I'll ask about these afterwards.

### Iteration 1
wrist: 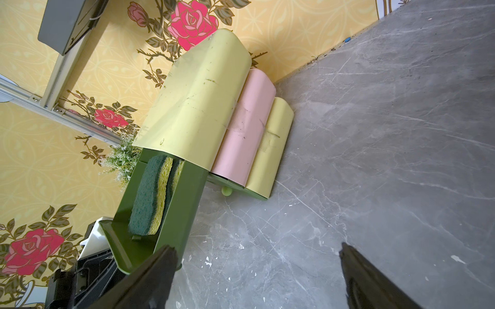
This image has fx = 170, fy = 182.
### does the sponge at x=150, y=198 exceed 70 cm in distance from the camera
no

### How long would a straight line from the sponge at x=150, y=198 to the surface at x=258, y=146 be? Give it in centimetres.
20.4 cm

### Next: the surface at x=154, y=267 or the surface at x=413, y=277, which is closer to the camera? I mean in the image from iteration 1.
the surface at x=154, y=267


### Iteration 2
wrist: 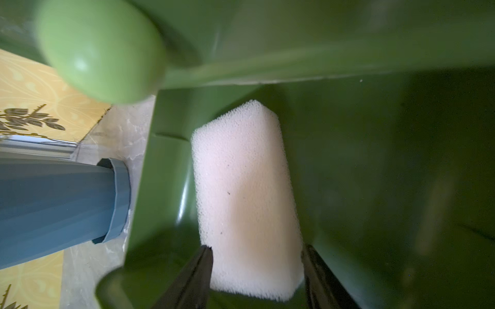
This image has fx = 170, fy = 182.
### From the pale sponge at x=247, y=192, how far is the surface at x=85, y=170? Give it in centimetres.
28.4 cm

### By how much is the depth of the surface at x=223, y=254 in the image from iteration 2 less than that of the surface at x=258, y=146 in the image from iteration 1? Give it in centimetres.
20.0 cm

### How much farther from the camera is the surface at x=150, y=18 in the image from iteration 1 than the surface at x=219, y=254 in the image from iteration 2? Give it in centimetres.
29.6 cm

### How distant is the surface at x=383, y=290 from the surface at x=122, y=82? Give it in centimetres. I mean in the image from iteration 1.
74.3 cm

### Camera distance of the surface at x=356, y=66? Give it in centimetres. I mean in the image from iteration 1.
37.2 cm

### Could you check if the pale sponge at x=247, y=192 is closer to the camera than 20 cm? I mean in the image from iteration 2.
yes

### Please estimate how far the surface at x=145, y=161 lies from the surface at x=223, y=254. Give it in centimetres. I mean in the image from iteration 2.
10.3 cm

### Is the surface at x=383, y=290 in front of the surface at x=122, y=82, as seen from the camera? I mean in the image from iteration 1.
yes

